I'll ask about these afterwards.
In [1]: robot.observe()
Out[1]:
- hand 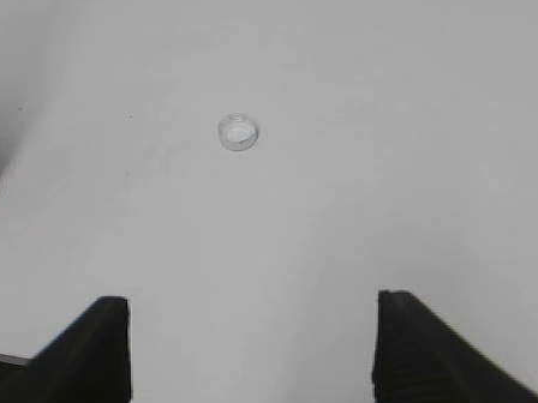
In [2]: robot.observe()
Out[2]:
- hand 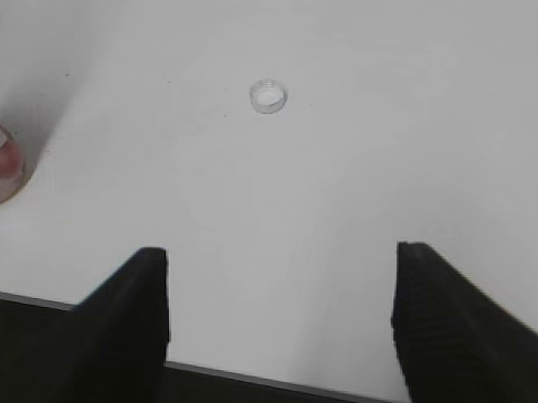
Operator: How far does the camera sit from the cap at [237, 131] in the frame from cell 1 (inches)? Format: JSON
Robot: {"result_in": 18.5}
